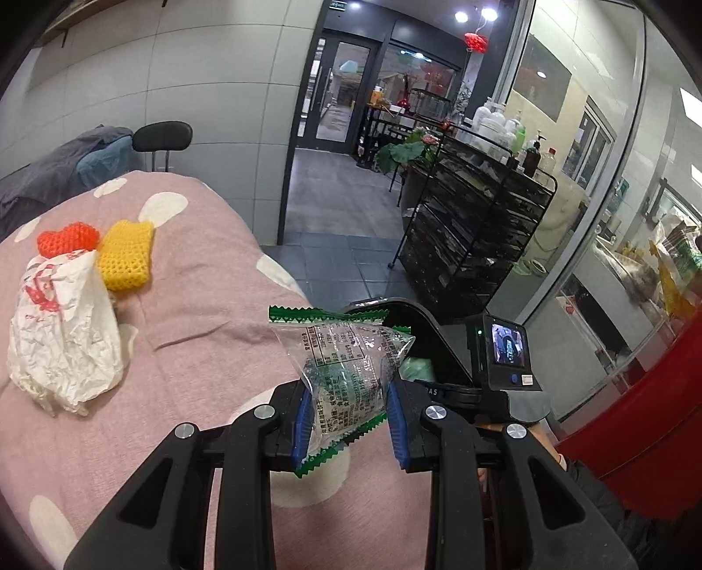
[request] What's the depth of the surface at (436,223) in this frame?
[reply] 119.0 centimetres
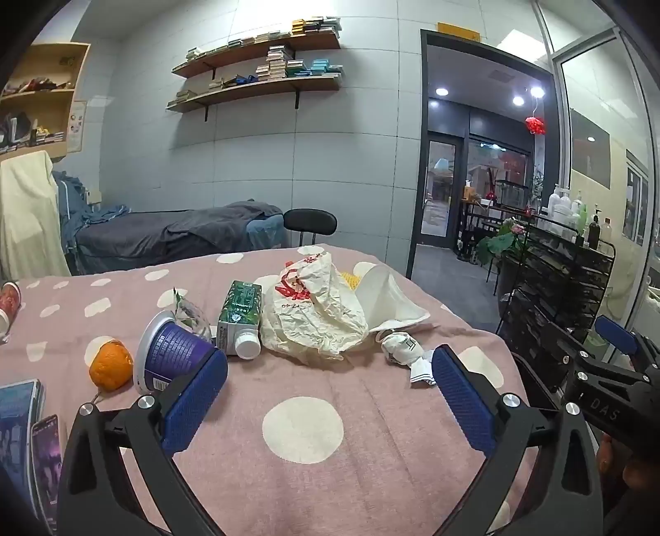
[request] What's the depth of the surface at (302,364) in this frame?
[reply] 26.9 centimetres
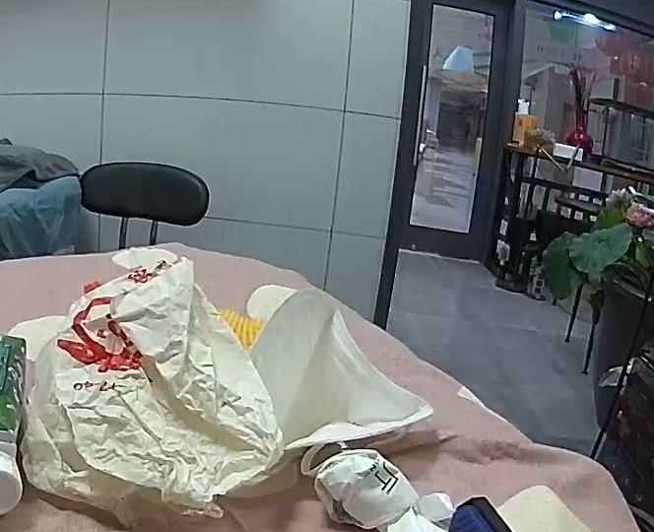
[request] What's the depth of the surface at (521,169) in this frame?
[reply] 434.7 centimetres
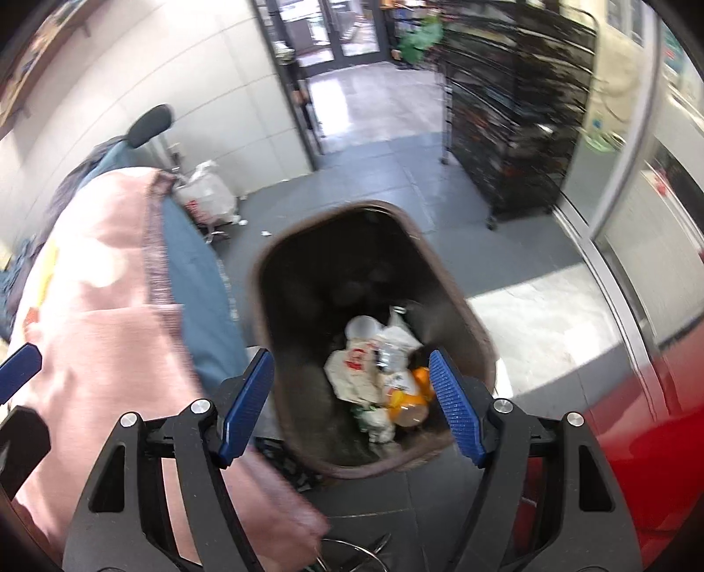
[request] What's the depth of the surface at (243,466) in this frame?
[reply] 12.7 centimetres
